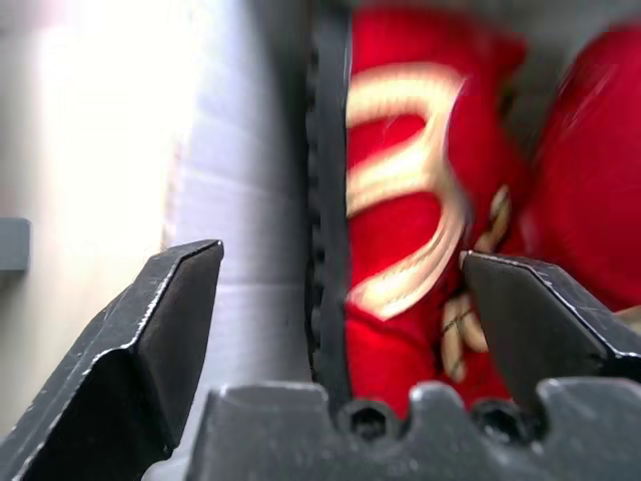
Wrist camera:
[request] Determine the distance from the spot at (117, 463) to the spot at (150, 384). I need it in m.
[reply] about 0.012 meters
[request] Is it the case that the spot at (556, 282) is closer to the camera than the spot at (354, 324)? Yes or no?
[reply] yes
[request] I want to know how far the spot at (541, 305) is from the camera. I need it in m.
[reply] about 0.074 meters
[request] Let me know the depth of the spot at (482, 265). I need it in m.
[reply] about 0.097 meters
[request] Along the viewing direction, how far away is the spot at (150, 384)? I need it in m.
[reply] about 0.062 meters
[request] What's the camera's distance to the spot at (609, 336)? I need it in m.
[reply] about 0.063 meters
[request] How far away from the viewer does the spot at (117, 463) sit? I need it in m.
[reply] about 0.060 meters
